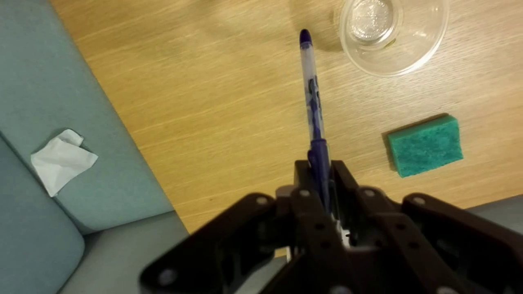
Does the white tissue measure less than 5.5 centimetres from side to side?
No
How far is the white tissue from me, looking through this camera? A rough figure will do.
Approx. 70 centimetres
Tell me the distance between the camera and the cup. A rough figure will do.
Approx. 34 centimetres
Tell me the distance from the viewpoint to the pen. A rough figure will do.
Approx. 17 centimetres
